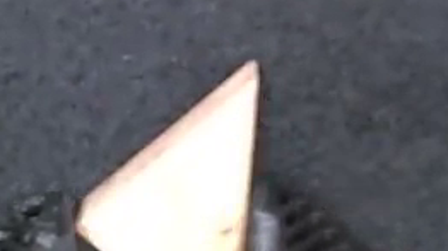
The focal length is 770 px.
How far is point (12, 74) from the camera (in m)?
0.106
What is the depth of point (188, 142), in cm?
10.8
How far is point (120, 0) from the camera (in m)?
0.100
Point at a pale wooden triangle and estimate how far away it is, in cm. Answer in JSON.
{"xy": [187, 207], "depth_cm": 11.1}
